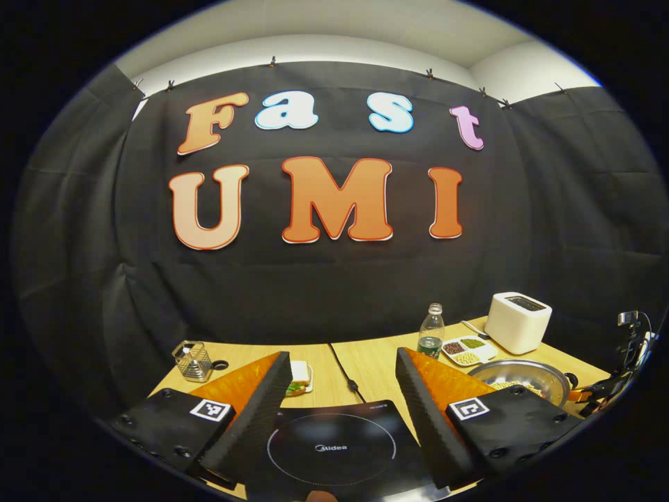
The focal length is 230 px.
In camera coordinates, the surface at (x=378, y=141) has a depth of 68 centimetres.
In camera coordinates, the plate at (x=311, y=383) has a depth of 45 centimetres.
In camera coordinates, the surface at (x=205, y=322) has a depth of 70 centimetres.
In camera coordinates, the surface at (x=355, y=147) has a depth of 68 centimetres.
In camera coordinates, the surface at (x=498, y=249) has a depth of 79 centimetres.
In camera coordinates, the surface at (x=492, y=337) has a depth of 54 centimetres.
